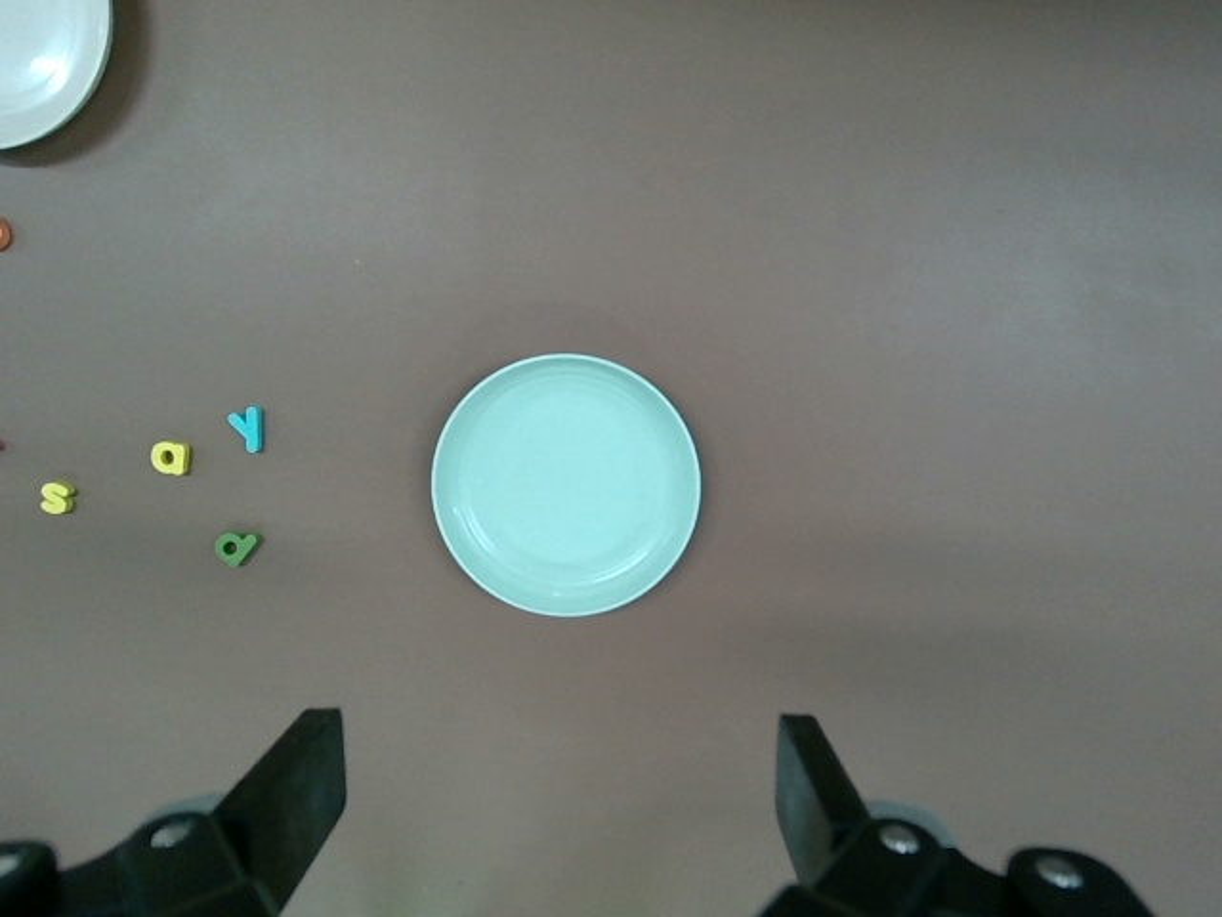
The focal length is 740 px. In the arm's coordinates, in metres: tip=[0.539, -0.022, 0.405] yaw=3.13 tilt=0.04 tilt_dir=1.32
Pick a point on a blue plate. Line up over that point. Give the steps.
Blue plate: at (566, 469)
Where the gripper would land: (600, 460)
Gap right in the picture: about -0.027 m
Gap up in the picture: about -0.006 m
Picture right, in the arm's axes = (cos(yaw), sin(yaw)) = (cos(3.13), sin(3.13)) = (-1.000, 0.012)
Picture up, in the arm's axes = (-sin(yaw), cos(yaw)) = (-0.012, -1.000)
Move = gap right * picture right + gap up * picture up = -0.027 * (-1.000, 0.012) + (-0.006) * (-0.012, -1.000) = (0.027, 0.006) m
Goal = tip + move = (0.539, -0.022) + (0.027, 0.006) = (0.566, -0.016) m
Distance to move = sqrt(0.027^2 + 0.006^2) = 0.028 m
Already lined up (within 0.02 m)? 0.028 >= 0.02, so no
